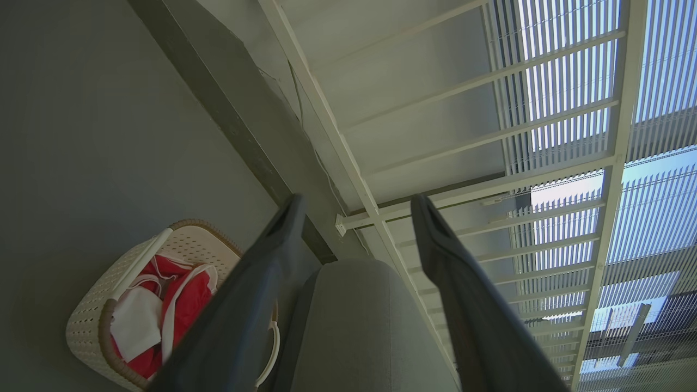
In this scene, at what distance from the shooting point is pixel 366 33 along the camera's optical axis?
846 mm

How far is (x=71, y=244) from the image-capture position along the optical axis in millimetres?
366

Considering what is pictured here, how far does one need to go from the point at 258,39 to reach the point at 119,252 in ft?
2.30

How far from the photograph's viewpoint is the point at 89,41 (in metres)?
0.46

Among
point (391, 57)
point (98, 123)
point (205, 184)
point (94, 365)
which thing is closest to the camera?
point (94, 365)

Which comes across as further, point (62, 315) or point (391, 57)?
point (391, 57)

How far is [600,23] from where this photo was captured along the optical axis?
70.3 centimetres

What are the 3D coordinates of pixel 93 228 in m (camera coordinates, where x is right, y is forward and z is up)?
(-0.394, 0.397, -0.067)

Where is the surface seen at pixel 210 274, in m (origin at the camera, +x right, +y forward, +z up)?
(-0.259, 0.499, -0.168)

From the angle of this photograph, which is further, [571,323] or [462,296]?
[571,323]

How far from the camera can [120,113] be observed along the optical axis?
1.586 feet

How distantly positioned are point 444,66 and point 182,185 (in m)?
0.88

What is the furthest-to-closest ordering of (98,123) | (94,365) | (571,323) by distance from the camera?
(571,323) > (98,123) > (94,365)

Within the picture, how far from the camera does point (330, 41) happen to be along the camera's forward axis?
2.817 feet

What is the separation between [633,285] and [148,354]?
6.531ft

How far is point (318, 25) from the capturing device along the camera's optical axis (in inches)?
32.30

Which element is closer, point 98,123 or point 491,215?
point 98,123

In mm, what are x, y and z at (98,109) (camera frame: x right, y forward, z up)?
(-435, 449, 135)

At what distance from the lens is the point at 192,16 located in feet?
2.07

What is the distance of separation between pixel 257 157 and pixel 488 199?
87.4 cm

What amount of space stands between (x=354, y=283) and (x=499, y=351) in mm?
693

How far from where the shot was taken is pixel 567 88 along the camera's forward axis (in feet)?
2.61

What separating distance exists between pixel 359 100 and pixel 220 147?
0.55m
